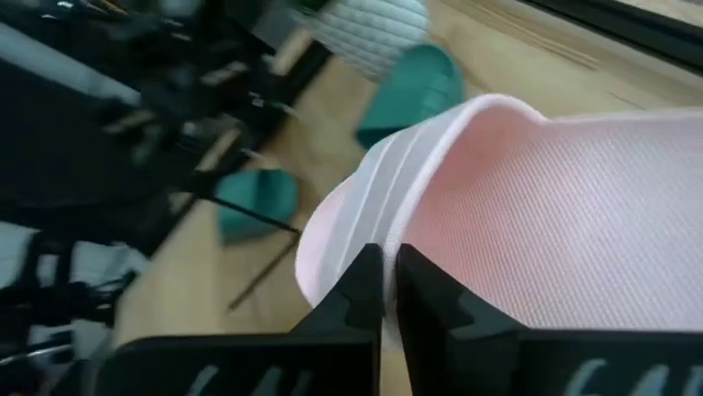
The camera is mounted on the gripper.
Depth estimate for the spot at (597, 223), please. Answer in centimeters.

14.3 cm

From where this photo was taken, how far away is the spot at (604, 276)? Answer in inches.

5.3 in

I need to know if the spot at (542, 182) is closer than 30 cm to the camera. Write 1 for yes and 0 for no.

1

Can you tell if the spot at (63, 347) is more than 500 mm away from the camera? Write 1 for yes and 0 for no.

1

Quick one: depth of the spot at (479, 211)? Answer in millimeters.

159 mm

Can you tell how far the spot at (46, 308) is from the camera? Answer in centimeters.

75.1 cm

